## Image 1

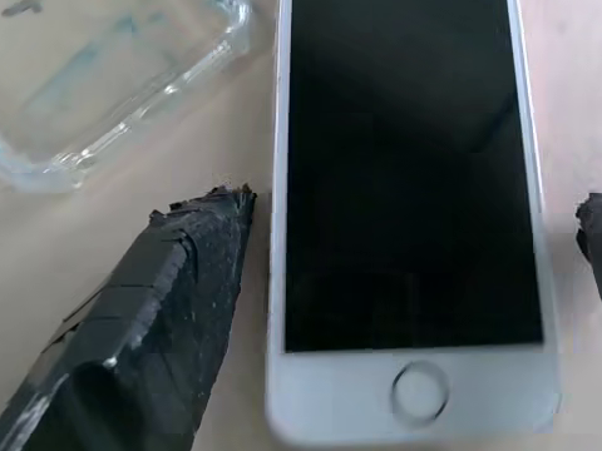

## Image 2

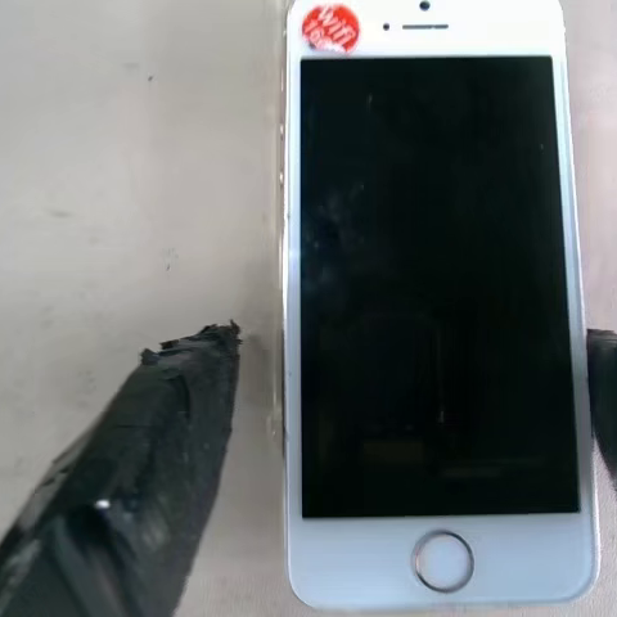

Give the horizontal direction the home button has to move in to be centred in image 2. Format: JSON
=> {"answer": "left"}
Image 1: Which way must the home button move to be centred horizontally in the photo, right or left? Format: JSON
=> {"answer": "left"}
